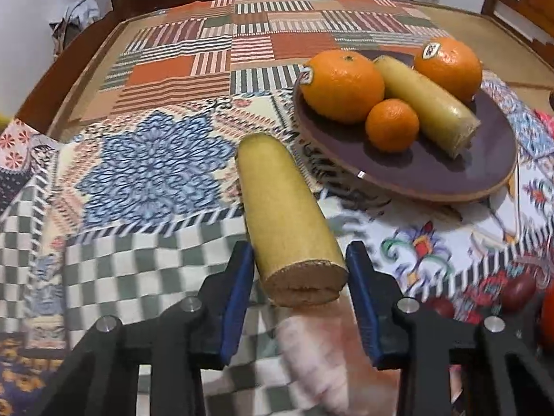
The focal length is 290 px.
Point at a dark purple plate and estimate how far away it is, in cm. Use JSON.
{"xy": [423, 172], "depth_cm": 19.2}
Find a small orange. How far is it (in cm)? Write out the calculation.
Pixel: (391, 125)
Opposite edges: (371, 109), (412, 142)
Size in pixels = √((412 − 371)² + (142 − 109)²) = 53 px
True size ≈ 3.6 cm
Distance from the camera = focal length × true size / size in pixels = 290 × 3.6 / 53 = 19.7 cm
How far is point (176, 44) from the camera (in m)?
0.752
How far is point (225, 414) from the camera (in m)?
0.101
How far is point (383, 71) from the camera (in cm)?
22.8
